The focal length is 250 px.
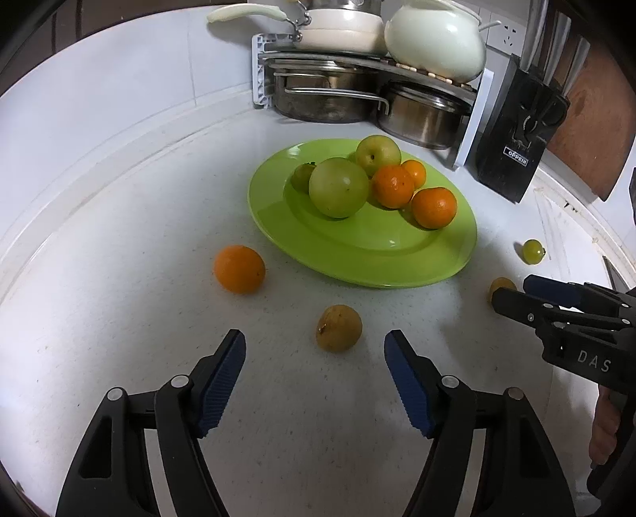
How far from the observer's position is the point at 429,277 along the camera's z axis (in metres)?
0.16

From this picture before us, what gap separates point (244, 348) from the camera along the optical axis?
0.11m

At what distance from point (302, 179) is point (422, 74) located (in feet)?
0.77

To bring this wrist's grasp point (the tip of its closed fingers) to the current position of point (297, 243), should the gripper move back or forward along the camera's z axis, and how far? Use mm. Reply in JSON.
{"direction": "forward", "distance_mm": 39}

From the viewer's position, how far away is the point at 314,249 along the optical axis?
0.17 metres

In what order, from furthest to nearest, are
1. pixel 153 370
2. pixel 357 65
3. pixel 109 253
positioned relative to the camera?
pixel 357 65 → pixel 109 253 → pixel 153 370

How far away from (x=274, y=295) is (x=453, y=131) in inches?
15.54

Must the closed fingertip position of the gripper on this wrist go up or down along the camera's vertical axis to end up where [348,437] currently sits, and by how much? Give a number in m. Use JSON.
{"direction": "down", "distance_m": 0.058}

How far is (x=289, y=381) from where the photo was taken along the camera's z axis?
0.13 m

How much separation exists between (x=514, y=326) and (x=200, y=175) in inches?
14.26

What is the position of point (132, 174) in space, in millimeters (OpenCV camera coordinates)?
(-267, -139, 264)

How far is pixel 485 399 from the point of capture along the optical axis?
0.204 feet

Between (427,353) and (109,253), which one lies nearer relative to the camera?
(427,353)

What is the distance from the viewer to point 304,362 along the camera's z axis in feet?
0.45

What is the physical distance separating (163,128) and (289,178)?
262 millimetres

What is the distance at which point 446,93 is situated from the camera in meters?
0.30

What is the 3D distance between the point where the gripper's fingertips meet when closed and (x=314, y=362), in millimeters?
22

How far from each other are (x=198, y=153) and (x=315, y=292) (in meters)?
0.27

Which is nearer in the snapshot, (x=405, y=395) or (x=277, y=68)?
(x=405, y=395)

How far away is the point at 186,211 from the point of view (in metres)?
0.21

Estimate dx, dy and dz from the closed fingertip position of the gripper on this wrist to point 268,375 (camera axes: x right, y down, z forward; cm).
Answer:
(-2.7, 2.7, 0.1)

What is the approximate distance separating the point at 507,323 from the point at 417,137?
0.32m

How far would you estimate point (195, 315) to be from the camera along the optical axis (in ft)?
0.49

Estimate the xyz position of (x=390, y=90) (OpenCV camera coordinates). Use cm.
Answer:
(12.2, -28.8, 30.3)

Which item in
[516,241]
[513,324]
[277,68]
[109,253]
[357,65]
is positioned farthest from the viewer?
[277,68]

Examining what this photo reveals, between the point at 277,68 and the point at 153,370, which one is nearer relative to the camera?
the point at 153,370

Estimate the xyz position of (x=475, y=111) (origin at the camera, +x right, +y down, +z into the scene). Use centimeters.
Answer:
(20.4, -20.1, 21.2)
